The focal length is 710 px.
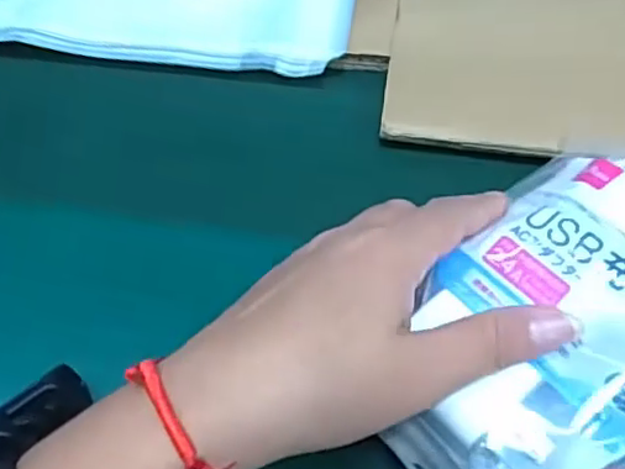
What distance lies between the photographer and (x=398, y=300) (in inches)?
9.13

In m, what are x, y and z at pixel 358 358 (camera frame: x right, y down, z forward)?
(0.014, 0.038, 0.223)

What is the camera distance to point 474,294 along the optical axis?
0.915 feet

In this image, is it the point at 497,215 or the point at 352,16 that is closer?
the point at 497,215

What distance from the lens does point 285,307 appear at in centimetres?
22.3

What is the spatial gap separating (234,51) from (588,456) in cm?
26.6

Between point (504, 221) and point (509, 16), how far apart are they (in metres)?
0.189

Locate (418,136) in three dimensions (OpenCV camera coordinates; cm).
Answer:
(5.3, -5.1, 36.5)

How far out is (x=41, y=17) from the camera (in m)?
0.393

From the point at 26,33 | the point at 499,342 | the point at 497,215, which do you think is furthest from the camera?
the point at 26,33

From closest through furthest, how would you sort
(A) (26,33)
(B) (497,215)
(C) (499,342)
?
(C) (499,342) → (B) (497,215) → (A) (26,33)

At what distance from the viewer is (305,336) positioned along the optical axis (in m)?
0.217

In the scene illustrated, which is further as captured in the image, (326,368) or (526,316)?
(526,316)

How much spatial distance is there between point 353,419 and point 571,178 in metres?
0.138

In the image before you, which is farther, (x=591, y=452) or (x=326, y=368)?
(x=591, y=452)

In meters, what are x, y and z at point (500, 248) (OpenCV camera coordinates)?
(0.072, 0.005, 0.281)

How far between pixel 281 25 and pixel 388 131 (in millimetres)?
91

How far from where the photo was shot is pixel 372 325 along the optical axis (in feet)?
0.739

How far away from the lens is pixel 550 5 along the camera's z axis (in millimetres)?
420

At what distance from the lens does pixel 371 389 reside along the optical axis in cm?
22.5

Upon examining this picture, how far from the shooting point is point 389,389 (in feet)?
0.744

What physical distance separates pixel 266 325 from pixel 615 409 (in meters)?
0.122

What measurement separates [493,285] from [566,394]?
49 mm
